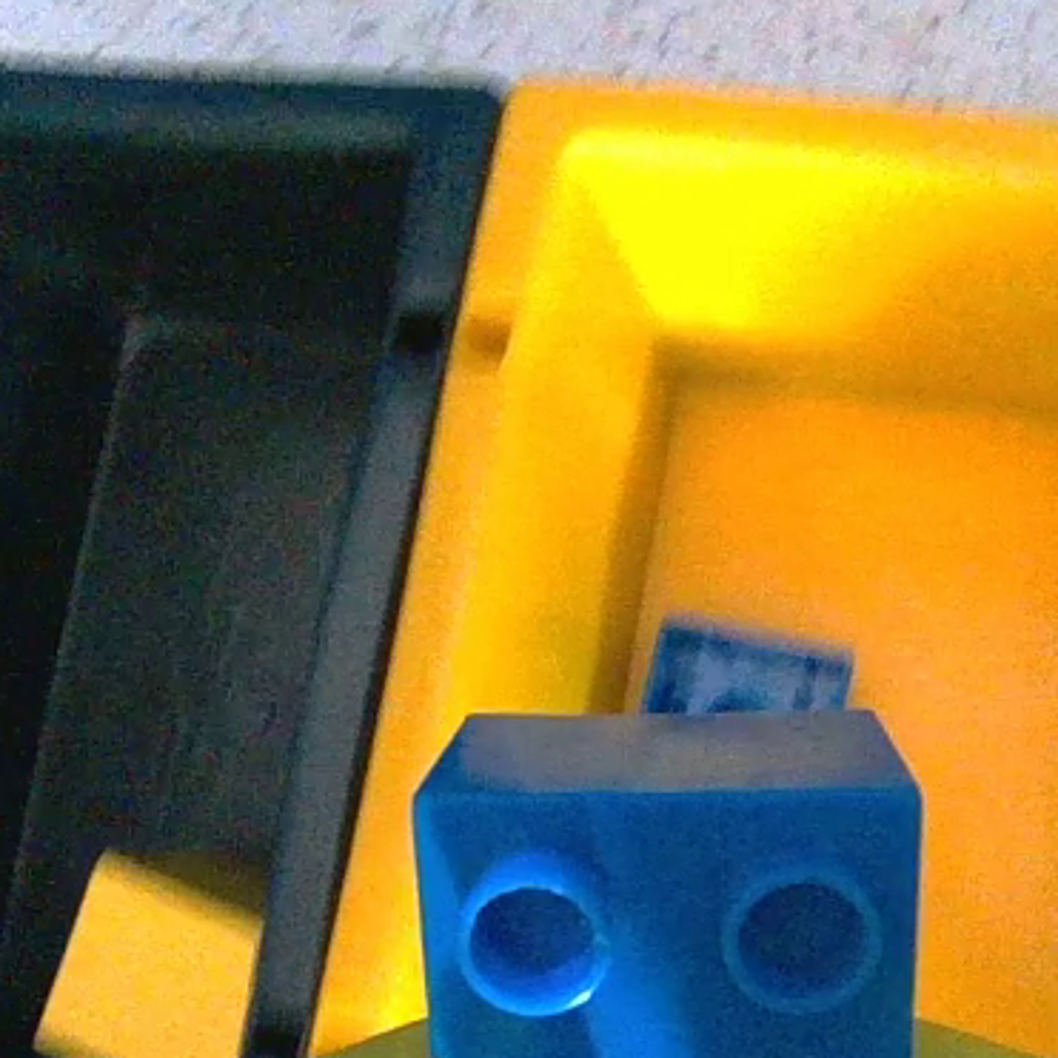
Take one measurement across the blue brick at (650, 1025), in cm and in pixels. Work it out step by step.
Real span ≈ 3.1 cm
Edges: (432, 1025), (911, 1025)
Apparent span = 911 - 432 = 479 px
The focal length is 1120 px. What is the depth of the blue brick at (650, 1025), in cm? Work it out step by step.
Distance from the camera = focal length · real span / apparent span = 1120 · 3.1 / 479 = 7.2 cm
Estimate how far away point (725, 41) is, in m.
0.221
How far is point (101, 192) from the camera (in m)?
0.174
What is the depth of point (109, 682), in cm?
22.9
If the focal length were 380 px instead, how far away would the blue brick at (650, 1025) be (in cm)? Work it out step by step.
Distance from the camera = focal length · real span / apparent span = 380 · 3.1 / 479 = 2.5 cm
